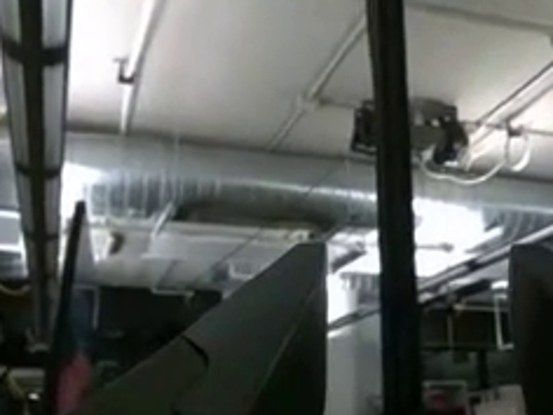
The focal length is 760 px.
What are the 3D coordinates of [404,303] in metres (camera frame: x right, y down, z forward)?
(0.140, 0.103, 0.823)

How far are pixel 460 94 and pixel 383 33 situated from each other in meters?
3.24

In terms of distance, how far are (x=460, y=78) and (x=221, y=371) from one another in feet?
13.07

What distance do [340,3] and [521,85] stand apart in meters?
1.21

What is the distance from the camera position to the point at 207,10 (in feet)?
11.13

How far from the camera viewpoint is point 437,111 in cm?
421.1

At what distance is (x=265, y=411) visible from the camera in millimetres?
67

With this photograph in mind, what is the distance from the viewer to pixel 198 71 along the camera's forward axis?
3852 millimetres

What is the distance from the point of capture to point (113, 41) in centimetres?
362.1

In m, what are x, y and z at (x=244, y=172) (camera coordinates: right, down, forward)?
(-0.174, -0.213, 4.523)

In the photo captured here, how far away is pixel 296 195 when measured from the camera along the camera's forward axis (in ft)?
15.14

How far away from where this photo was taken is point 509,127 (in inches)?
169.35

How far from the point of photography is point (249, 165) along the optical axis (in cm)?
454.8

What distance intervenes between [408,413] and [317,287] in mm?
750

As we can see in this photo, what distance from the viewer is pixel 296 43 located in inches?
141.48

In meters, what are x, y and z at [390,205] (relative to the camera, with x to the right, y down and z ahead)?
(0.131, -0.003, 0.858)
